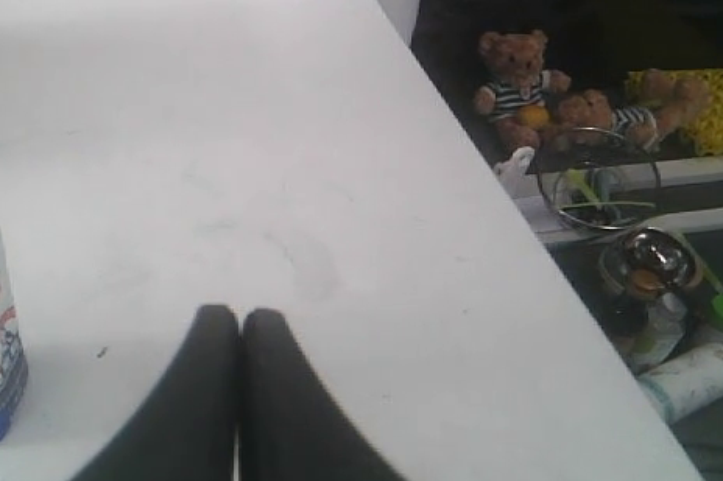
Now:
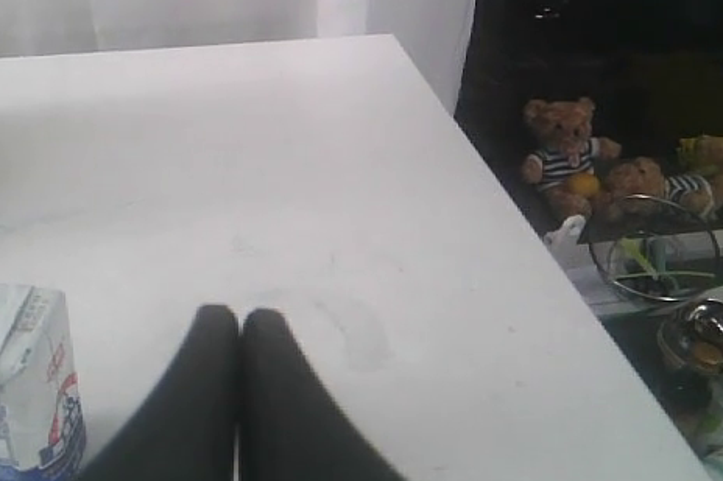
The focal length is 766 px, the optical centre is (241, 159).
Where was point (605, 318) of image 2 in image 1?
[552, 247]
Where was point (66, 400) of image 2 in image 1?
[4, 335]
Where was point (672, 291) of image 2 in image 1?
[614, 220]
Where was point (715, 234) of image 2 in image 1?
[658, 165]
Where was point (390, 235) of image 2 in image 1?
[342, 166]
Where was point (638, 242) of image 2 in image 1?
[583, 172]
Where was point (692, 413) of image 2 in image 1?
[629, 335]
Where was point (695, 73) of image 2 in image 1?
[646, 7]
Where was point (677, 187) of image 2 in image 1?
[623, 119]
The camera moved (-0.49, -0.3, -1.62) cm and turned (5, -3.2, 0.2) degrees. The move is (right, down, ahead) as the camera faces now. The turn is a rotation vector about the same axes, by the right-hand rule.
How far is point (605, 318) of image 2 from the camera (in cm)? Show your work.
Match in image 1: (552, 247)
Lens distortion: small
Corrected for the turn = (552, 247) rotated by (-5, 3.2, -0.2) degrees = (608, 317)
Parallax in x = 608 − 605 = 3 px, too small to triangulate
Depth ≈ 134.0 cm
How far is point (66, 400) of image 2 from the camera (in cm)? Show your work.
Match in image 1: (4, 335)
Lens distortion: small
Corrected for the turn = (4, 335) rotated by (-5, 3.2, -0.2) degrees = (46, 404)
Parallax in x = 46 − 66 = -20 px
Pixels from centre = 46 − 241 = -195 px
Depth = (focal length × move right − pixels from centre × move ahead) ÷ parallax = (766 × (-0.49) − (-195) × (-1.62)) ÷ (-20) = (-375.34 − 315.9) ÷ (-20) = -691.24 ÷ (-20) = 34.6 cm
